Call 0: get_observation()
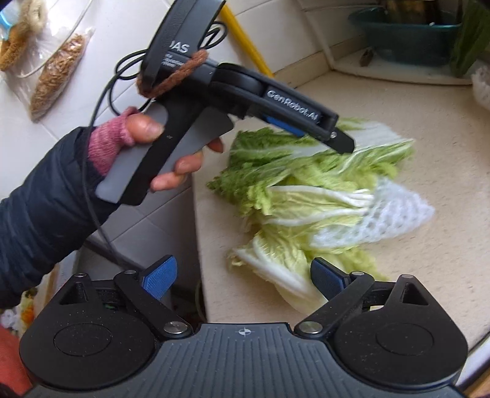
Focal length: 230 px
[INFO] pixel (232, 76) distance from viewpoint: 10.6 cm.
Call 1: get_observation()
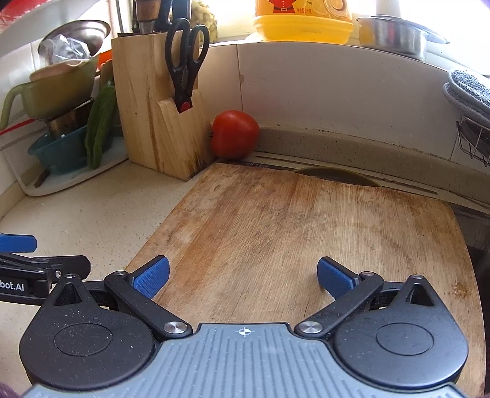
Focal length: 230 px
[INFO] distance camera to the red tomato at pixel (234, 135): 31.6 cm.
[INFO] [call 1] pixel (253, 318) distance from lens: 13.6 cm.
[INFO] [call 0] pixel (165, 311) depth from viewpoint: 6.3 cm.
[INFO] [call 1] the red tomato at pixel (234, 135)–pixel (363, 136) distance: 20.0 cm.
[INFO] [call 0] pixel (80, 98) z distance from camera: 28.8 cm.
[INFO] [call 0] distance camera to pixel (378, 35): 24.0 cm.
